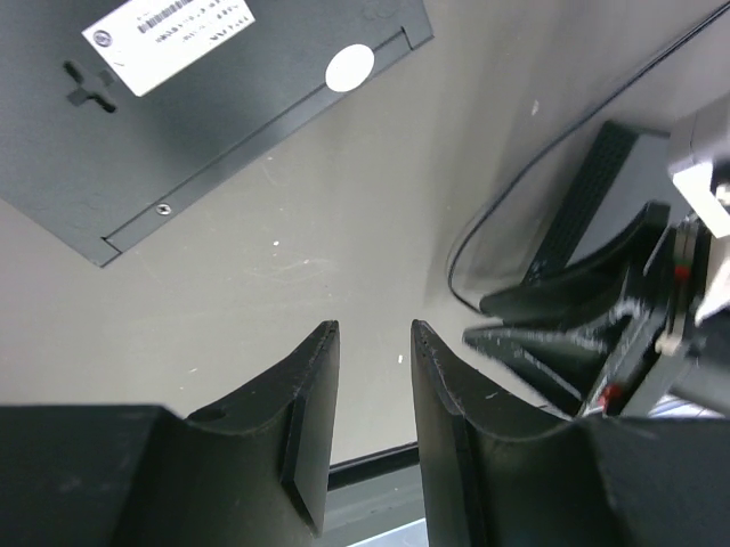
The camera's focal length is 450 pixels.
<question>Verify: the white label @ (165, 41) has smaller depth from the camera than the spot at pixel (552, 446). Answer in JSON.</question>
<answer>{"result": false}</answer>
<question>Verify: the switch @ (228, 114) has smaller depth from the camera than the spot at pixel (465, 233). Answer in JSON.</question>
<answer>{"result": true}</answer>
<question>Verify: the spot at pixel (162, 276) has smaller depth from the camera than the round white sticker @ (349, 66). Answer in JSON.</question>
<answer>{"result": false}</answer>
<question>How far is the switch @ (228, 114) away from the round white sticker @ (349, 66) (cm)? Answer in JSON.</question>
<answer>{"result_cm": 4.8}</answer>
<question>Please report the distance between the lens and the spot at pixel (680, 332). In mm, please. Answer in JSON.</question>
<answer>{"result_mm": 178}</answer>
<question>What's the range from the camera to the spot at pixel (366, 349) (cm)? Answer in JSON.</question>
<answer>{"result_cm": 30.3}</answer>
